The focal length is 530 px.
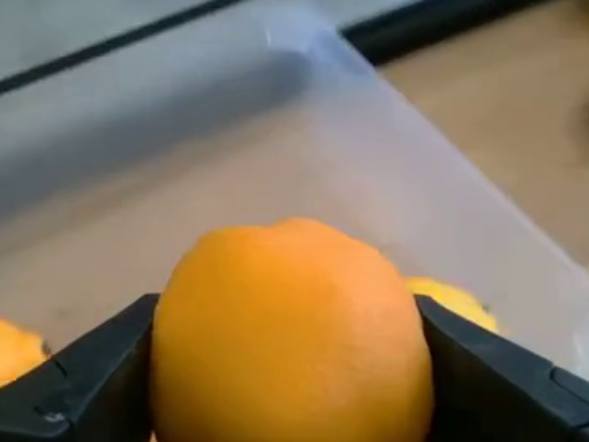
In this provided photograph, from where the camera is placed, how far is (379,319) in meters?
0.083

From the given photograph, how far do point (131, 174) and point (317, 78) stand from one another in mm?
104

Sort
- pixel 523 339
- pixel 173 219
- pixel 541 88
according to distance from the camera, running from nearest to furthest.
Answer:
pixel 523 339 → pixel 173 219 → pixel 541 88

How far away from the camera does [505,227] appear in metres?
0.247

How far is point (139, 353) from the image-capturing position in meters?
0.084

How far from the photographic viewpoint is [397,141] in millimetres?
274

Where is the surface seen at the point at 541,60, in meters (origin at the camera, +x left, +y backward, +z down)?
(-0.133, -0.305, -0.087)

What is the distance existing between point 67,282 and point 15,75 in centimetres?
166.5

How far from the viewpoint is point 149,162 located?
0.871ft

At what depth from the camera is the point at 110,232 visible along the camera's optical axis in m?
0.244

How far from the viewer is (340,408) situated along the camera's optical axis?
0.075 metres

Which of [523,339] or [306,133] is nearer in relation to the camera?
[523,339]

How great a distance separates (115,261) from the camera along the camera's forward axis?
0.771 feet

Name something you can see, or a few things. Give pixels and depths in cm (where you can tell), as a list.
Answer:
- clear tray (483,217)
- orange fruit (292,365): 7.6 cm

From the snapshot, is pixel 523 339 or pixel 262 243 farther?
pixel 523 339

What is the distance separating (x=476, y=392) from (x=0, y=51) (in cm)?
199.0

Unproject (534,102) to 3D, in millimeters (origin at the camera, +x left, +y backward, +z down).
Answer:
(-122, -288, -61)

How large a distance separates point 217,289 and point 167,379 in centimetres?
1.6
